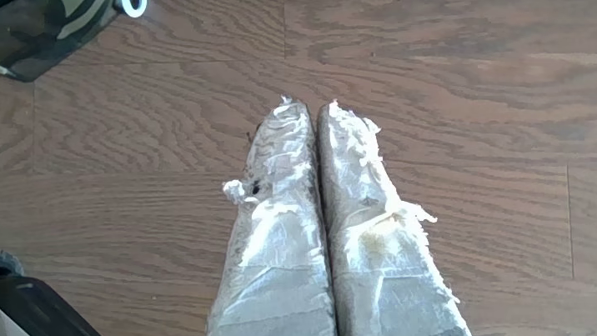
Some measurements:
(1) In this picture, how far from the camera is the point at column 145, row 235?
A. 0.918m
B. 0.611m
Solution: B. 0.611m
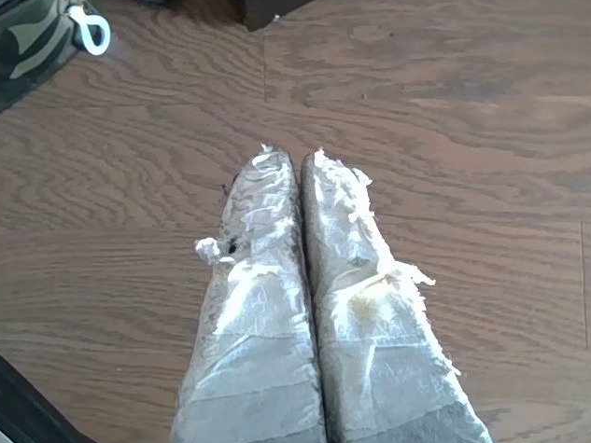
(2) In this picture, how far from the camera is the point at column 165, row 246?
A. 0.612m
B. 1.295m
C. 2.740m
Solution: A. 0.612m
